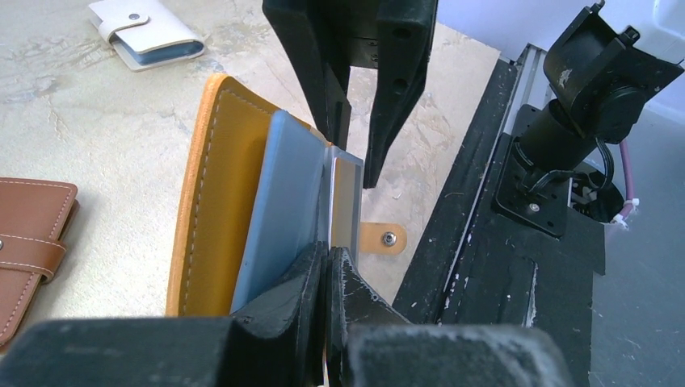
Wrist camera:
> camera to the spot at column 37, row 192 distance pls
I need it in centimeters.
Roughly 22.6 cm from the viewpoint.
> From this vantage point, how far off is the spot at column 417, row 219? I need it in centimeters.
Maybe 31.1 cm.
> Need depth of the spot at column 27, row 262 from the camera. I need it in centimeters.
The spot at column 27, row 262 sits about 19.9 cm away.
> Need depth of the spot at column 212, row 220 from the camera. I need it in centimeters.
Looks like 8.6 cm.
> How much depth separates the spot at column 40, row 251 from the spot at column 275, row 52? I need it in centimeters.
21.3 cm.
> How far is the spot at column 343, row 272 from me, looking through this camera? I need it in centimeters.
I'd say 10.7 cm.
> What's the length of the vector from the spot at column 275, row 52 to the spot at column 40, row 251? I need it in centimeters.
Estimated: 31.2 cm.
